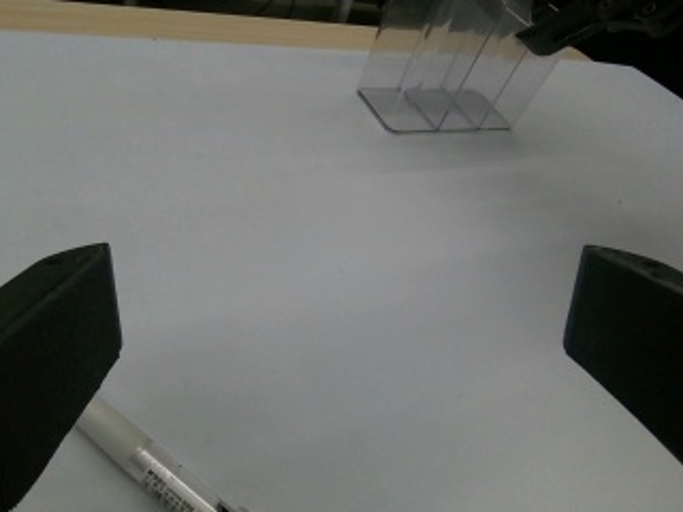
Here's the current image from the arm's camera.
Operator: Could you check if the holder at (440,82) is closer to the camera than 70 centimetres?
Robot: yes
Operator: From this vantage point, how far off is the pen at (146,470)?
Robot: around 14.8 centimetres
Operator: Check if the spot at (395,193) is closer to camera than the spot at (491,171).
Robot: yes
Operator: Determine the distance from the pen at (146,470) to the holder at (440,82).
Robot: around 29.3 centimetres
